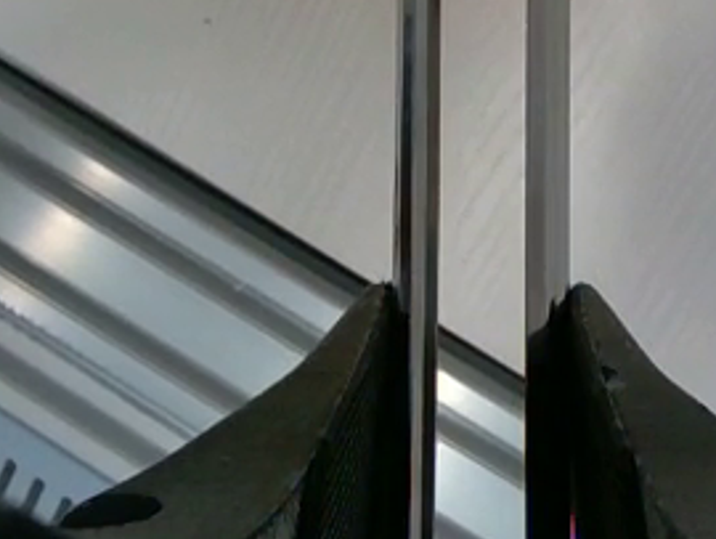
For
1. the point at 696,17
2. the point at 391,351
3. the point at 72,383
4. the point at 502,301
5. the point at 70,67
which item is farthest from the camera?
the point at 72,383

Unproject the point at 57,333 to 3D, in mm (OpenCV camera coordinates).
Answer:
(-92, 19, 341)

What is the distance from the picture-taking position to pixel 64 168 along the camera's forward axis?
328 millimetres

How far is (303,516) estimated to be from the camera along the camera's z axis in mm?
75

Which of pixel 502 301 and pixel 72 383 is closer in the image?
pixel 502 301

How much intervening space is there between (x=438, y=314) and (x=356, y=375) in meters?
0.194

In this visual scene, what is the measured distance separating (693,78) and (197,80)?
14.2 centimetres

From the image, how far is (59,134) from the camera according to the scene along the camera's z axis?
0.326m

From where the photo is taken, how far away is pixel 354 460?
0.092 meters

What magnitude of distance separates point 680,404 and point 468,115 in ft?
0.634

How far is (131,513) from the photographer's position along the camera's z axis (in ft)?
0.250

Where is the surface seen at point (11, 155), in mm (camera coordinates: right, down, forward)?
(-105, -36, 332)

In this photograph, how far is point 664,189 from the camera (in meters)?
0.271

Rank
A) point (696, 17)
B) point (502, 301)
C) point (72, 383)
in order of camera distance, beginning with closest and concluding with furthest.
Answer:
point (696, 17) < point (502, 301) < point (72, 383)

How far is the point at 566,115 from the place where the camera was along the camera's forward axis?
0.899 feet

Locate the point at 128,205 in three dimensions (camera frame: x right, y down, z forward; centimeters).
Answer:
(-6.8, -2.0, 32.4)

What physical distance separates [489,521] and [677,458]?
9.09 inches

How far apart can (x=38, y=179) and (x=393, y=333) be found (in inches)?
9.16

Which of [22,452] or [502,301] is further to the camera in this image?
[22,452]

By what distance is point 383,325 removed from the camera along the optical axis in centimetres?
12.6

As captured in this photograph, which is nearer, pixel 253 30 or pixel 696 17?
pixel 696 17

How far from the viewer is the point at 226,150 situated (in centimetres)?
30.9

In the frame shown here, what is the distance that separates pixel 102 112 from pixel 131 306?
0.059 m
